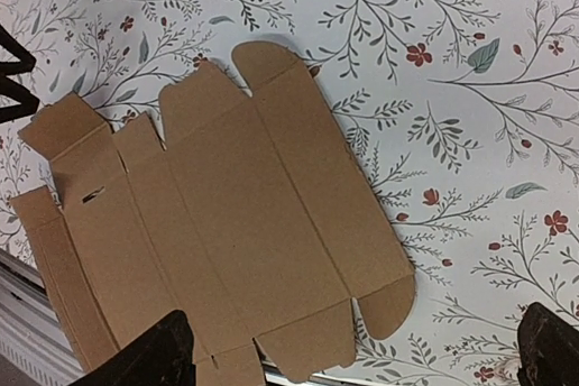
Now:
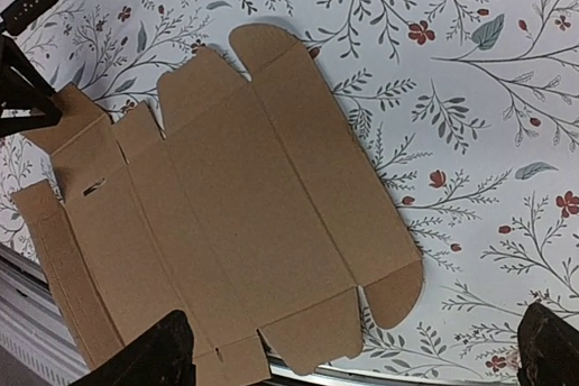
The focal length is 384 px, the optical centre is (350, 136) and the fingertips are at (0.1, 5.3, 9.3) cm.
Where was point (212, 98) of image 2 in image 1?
[213, 112]
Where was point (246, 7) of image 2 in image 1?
[248, 23]
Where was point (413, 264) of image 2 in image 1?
[406, 278]
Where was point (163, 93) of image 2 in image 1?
[164, 105]
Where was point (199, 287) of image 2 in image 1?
[196, 296]
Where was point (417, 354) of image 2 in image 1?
[408, 364]
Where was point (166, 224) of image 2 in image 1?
[165, 233]
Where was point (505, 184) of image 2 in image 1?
[496, 203]
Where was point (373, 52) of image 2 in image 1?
[371, 72]
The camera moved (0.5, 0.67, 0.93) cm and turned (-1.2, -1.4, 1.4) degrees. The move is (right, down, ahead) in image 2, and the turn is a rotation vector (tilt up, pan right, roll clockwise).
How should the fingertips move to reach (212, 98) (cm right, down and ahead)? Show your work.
Match in image 1: (213, 112)
Lens distortion: small
With the camera's turn undone = (213, 112) rotated by (1.2, 1.4, -1.4) degrees = (223, 107)
Shift in x = 223 - 212 = 11 px
Pixels from centre = 223 - 350 = -127 px
Depth = (focal length * move right - pixels from centre * move ahead) / shift = (384 * 0.5 - (-127) * 0.93) / 11 = (192 - (-118.11)) / 11 = 310.11 / 11 = 28.2 cm
Right of the camera ≈ -10.7 cm
Down from the camera ≈ -2.9 cm
Offset = (right, down, depth) - fingertips = (-10.7, -2.9, 28.2) - (0.1, 5.3, 9.3) = (-10.8, -8.2, 18.9) cm
If I closed now, would that point be between the fingertips? no
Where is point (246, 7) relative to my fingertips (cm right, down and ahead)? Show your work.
Match in image 1: (248, 23)
Lens distortion: too large to triangulate
Estimated depth ≈ 29.1 cm
Right of the camera ≈ -8.5 cm
Down from the camera ≈ -10.5 cm
Offset = (right, down, depth) - fingertips = (-8.5, -10.5, 29.1) - (0.1, 5.3, 9.3) = (-8.6, -15.8, 19.8) cm
If I closed now, would that point be between the fingertips? no
